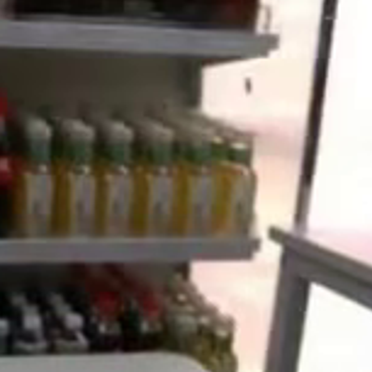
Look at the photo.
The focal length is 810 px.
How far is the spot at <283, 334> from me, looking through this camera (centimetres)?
Estimated at 135.8 centimetres.
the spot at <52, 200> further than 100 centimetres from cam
Yes.
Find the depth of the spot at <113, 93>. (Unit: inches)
Around 68.2 inches.
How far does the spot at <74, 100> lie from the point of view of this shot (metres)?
Somewhere near 1.671 metres.
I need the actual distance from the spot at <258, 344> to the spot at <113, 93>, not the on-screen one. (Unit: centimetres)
Just about 76.9 centimetres.
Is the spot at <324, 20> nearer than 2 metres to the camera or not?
Yes.
